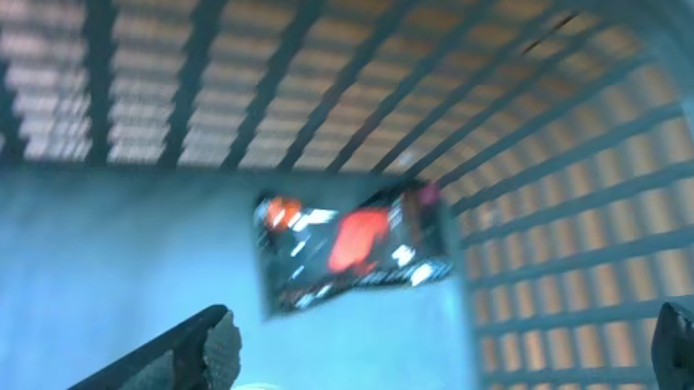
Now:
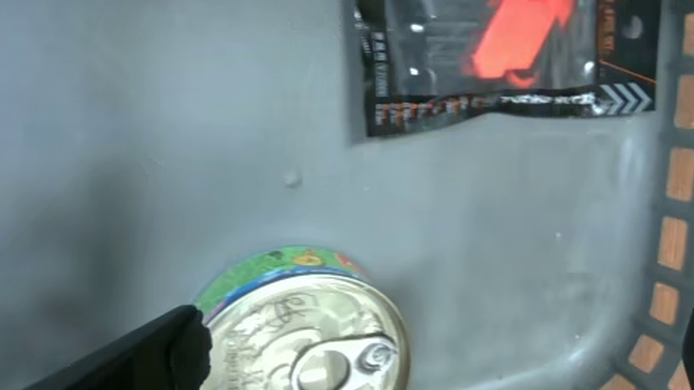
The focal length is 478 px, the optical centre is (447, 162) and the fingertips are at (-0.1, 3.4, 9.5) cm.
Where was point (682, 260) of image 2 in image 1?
[502, 363]
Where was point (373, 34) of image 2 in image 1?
[272, 256]
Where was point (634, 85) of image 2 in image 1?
[437, 260]
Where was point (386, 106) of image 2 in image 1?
[283, 293]
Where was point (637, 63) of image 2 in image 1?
[436, 247]
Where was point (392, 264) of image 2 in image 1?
out of view
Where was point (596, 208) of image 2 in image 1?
[436, 341]
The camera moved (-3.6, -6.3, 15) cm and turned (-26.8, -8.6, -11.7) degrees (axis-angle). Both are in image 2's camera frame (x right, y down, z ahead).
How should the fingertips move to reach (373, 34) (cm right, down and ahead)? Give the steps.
In image 1: (272, 256)
Lens distortion: small
Without the rotation = (272, 256) rotated by (26.8, 8.6, 11.7) degrees = (354, -1)
Disparity in y = -1 - 34 = -35 px
Pixels from centre = -1 - 162 = -163 px
Depth = (focal length · move down - pixels from centre · move ahead) / disparity = (478 · (-6.3) - (-163) · 15) / (-35) = (-3011.4 - (-2445)) / (-35) = -566.4 / (-35) = 16.2 cm
Right of the camera = (x - centre x) · depth / focal length = (373 - 447) · 16.2 / 478 = -2.5 cm
Down from the camera = (y - centre y) · depth / focal length = (34 - 162) · 16.2 / 478 = -4.3 cm
Offset = (right, down, depth) - fingertips = (-2.5, -4.3, 16.2) - (-0.1, 3.4, 9.5) = (-2.4, -7.7, 6.7) cm
Between the fingers? no
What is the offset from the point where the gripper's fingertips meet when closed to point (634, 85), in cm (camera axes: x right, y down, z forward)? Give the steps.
In image 1: (437, 260)
Lens distortion: small
Without the rotation = (437, 260) rotated by (26.8, 8.6, 11.7) degrees = (514, 37)
Disparity in x = 514 - 634 = -120 px
Pixels from centre = 514 - 447 = 67 px
Depth = (focal length · move right - pixels from centre · move ahead) / disparity = (478 · (-3.6) - 67 · 15) / (-120) = (-1720.8 - 1005) / (-120) = -2725.8 / (-120) = 22.7 cm
Right of the camera = (x - centre x) · depth / focal length = (634 - 447) · 22.7 / 478 = 8.9 cm
Down from the camera = (y - centre y) · depth / focal length = (85 - 162) · 22.7 / 478 = -3.7 cm
Offset = (right, down, depth) - fingertips = (8.9, -3.7, 22.7) - (-0.1, 3.4, 9.5) = (9.0, -7.1, 13.2) cm
Between the fingers? no
